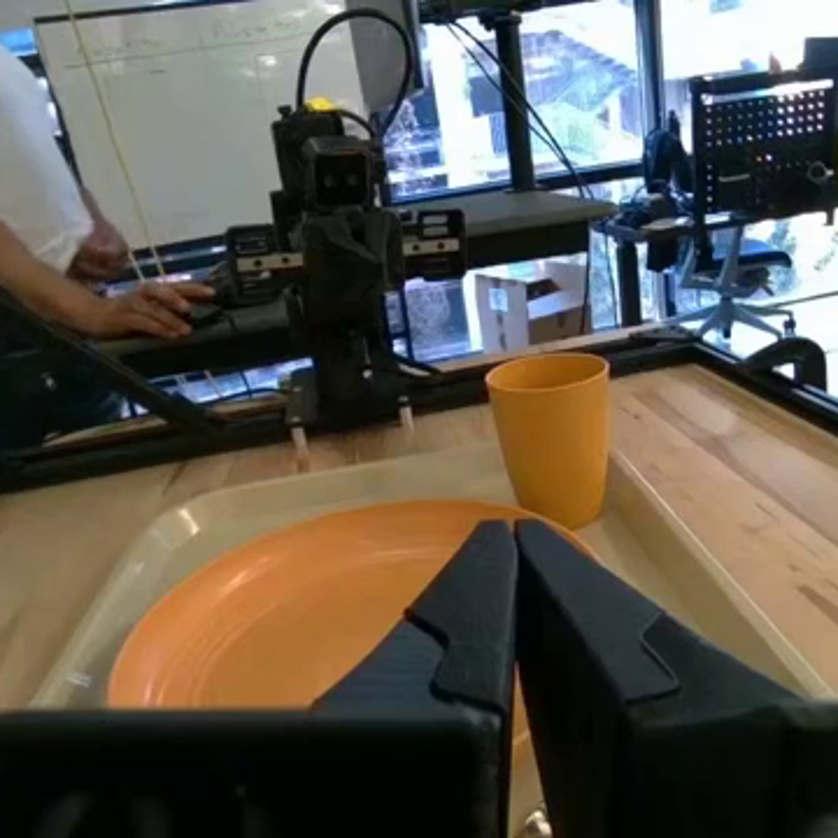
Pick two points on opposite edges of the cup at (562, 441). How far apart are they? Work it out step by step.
Real span ≈ 6.9 cm
Opposite edges: (501, 441), (608, 441)
Span in pixels = 608 - 501 = 107 px
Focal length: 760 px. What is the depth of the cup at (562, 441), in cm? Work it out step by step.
Distance = focal length * real span / span in pixels = 760 * 6.9 / 107 = 49.0 cm
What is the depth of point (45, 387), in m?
0.831
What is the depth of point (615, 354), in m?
0.833
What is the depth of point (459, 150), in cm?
353.6
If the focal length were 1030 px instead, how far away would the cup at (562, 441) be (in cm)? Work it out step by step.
Distance = focal length * real span / span in pixels = 1030 * 6.9 / 107 = 66.4 cm
